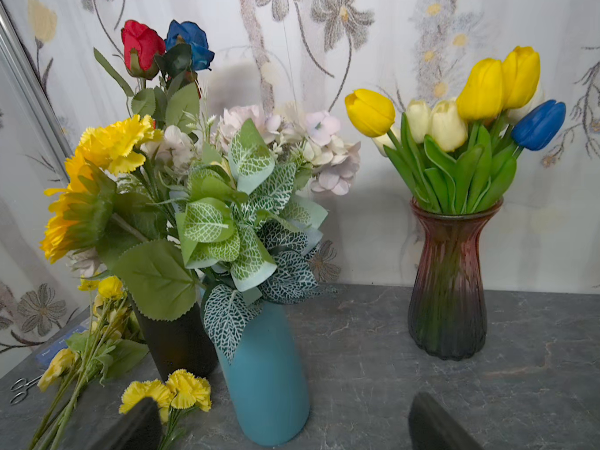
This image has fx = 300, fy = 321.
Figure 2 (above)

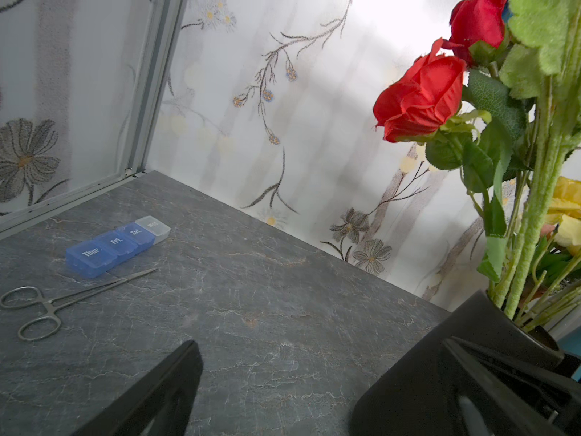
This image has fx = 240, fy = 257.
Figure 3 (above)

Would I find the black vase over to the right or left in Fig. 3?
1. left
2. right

2

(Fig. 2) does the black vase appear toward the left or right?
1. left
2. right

1

